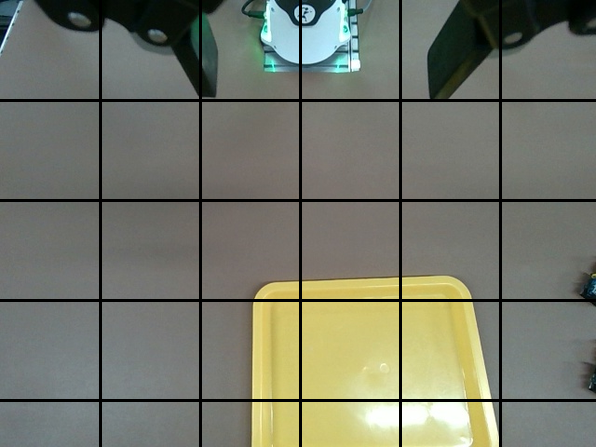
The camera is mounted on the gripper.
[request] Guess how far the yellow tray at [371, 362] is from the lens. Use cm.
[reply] about 54.5 cm
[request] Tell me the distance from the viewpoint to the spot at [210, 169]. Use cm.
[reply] about 66.0 cm
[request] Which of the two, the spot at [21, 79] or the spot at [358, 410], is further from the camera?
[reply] the spot at [21, 79]
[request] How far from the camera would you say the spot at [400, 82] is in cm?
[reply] about 71.6 cm
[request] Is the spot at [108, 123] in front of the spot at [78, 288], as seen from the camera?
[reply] nope
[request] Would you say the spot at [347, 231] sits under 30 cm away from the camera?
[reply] nope
